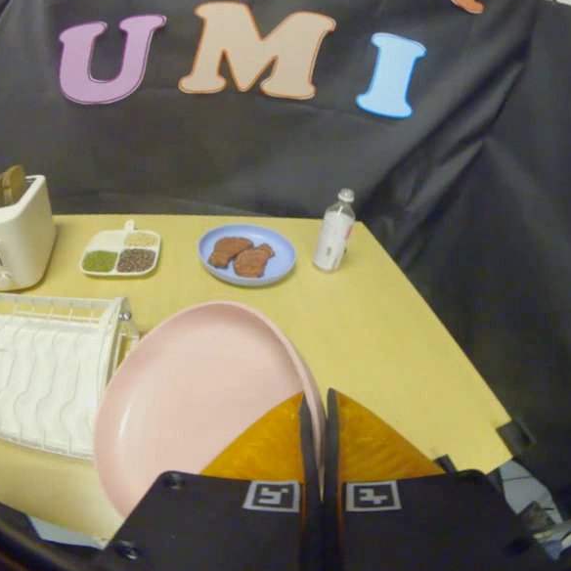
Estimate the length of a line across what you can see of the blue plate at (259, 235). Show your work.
Real size: about 20.9 cm
Edges: (198, 255), (295, 255)
Size in the image = 295 - 198 = 97 px
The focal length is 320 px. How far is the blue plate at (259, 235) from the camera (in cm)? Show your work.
Distance from the camera = focal length * real size / size in the image = 320 * 20.9 / 97 = 68.9 cm
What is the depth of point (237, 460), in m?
0.084
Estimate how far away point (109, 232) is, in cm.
62.3
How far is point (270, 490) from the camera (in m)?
0.063
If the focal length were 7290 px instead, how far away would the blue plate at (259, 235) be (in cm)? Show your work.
Distance from the camera = focal length * real size / size in the image = 7290 * 20.9 / 97 = 1570.7 cm
